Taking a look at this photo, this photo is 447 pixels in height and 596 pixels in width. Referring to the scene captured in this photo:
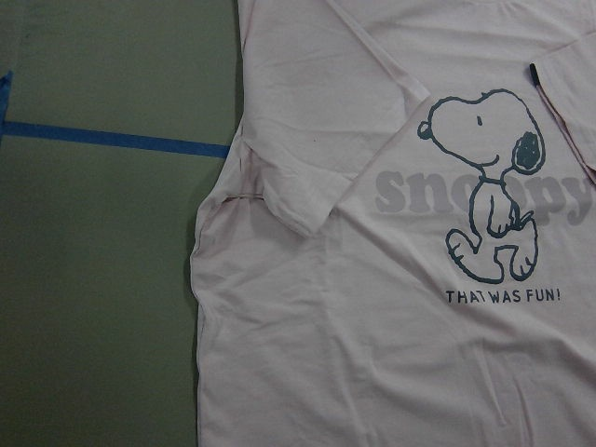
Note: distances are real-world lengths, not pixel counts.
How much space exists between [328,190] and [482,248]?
143mm

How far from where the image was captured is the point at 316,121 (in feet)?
1.14

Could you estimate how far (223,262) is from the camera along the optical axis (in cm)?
31.8

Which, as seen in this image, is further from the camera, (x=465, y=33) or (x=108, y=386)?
(x=465, y=33)

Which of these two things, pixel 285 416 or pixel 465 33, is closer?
pixel 285 416

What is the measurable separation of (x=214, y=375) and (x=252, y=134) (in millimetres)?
180

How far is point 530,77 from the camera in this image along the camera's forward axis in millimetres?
402

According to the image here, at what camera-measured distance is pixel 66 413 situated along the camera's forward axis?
11.27 inches

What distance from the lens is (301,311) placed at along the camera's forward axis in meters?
0.33

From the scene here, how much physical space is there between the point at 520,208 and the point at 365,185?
0.466ft

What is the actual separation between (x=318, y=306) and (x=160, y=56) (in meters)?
0.23

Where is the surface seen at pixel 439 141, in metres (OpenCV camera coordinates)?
(0.120, -0.073, 0.371)

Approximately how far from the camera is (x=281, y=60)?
13.86 inches

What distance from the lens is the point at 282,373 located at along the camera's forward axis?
317mm

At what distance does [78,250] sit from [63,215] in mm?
27

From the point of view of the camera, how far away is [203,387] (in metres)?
0.30

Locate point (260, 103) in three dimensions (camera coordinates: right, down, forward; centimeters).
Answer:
(-3.0, -9.7, 34.3)

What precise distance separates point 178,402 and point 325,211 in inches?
6.77

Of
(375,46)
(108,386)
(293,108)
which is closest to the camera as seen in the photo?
(108,386)

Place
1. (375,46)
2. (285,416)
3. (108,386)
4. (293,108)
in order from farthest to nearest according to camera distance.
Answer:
(375,46) → (293,108) → (285,416) → (108,386)

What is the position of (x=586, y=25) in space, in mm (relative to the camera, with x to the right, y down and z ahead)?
(285, -199, 426)

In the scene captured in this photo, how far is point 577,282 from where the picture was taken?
0.38 m
